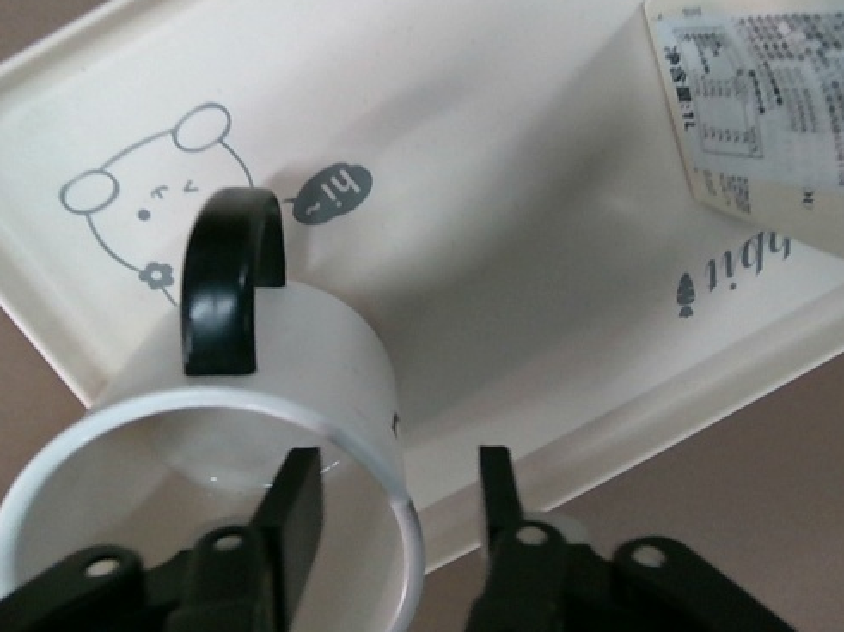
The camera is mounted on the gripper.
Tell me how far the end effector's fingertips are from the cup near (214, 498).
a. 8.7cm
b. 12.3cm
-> a.
